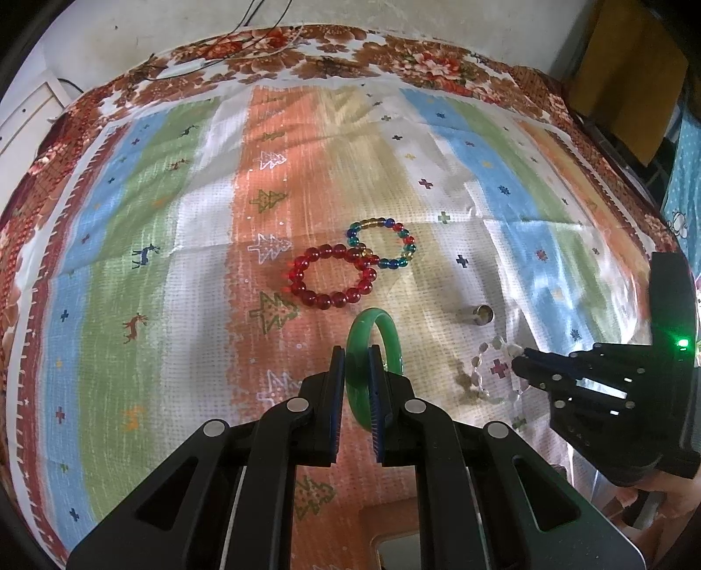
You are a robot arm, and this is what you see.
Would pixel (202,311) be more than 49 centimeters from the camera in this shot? No.
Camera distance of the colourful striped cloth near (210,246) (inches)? That's 9 inches.
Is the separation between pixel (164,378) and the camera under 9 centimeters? No.
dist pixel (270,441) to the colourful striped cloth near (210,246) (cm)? Roughly 23 centimeters in a straight line.
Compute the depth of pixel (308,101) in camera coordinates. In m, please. About 0.39 meters from the camera.
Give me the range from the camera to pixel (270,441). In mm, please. Around 62 millimeters.
